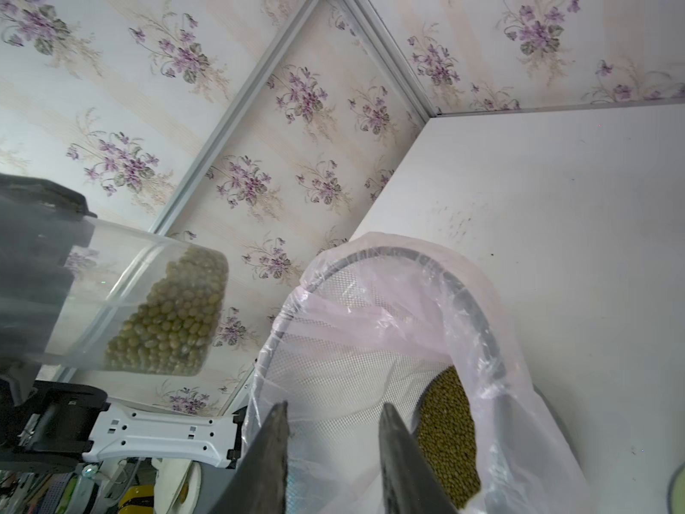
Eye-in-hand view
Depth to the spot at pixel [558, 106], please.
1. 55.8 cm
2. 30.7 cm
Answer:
1
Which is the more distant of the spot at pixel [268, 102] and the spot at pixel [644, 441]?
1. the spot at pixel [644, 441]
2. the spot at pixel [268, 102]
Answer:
2
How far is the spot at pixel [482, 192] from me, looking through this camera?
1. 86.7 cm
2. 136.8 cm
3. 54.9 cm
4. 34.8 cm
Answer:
3
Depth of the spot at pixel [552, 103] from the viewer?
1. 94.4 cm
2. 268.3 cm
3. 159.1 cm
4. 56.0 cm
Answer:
4
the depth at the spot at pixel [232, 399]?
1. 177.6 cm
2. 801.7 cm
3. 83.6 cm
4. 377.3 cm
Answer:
3
